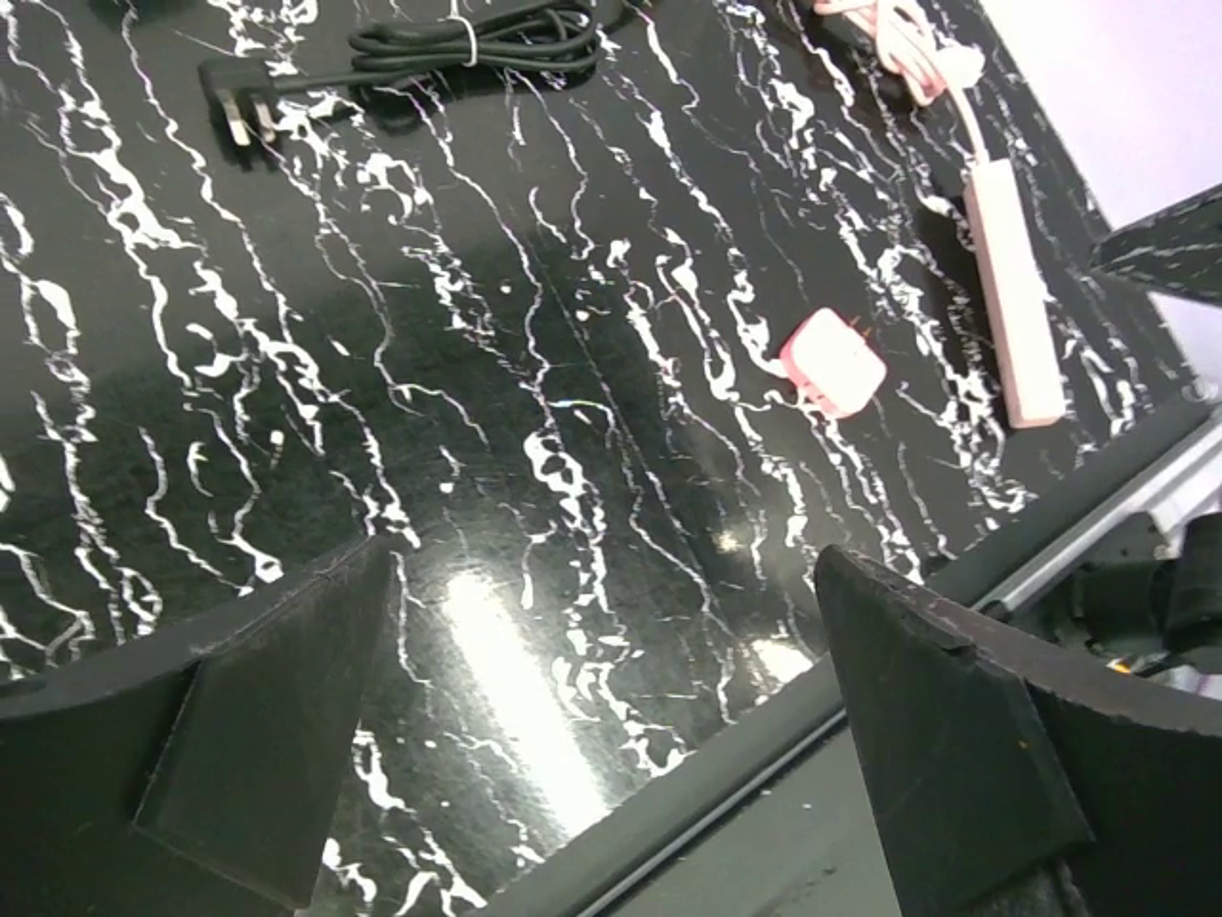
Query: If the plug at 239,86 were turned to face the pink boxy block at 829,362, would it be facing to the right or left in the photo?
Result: Right.
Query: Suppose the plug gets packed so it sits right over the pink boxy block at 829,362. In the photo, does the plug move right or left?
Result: Right.
